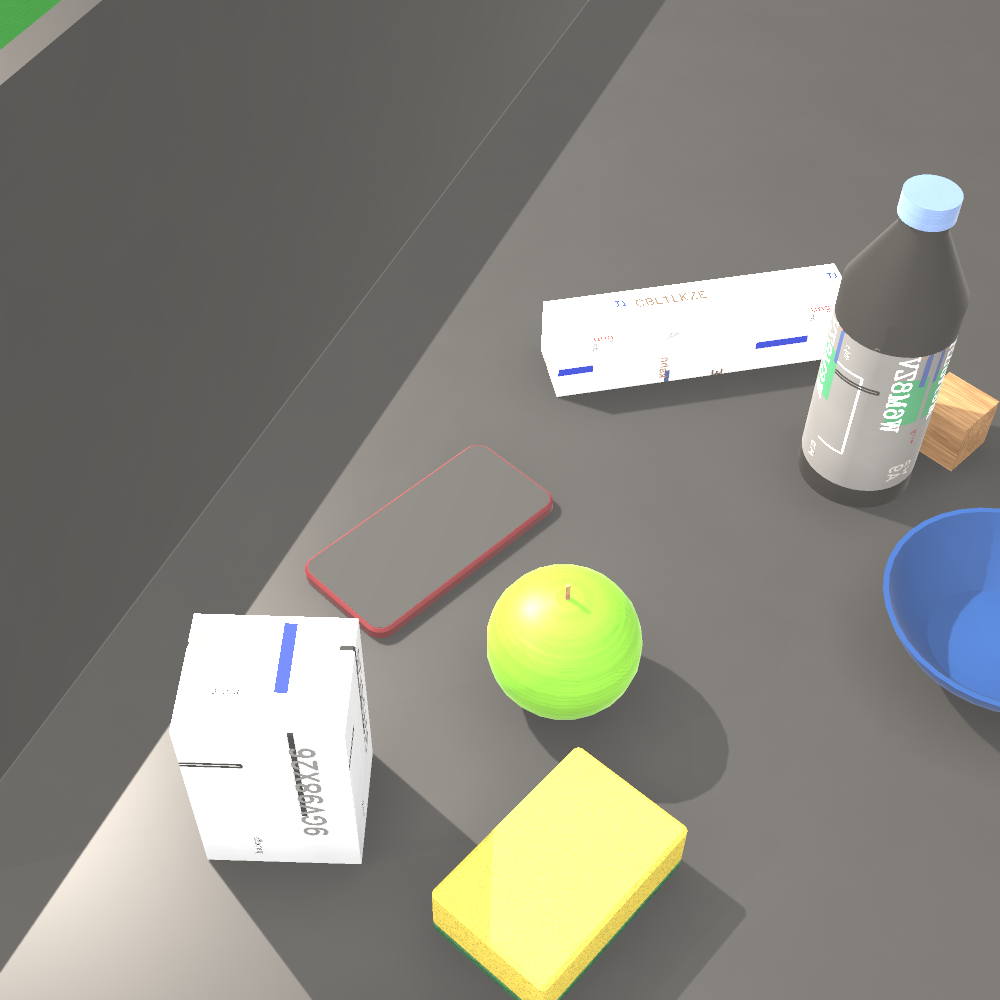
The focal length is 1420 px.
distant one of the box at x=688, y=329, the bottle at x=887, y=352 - the box
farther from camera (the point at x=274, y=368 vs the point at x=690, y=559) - the point at x=274, y=368
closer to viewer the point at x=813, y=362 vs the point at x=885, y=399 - the point at x=885, y=399
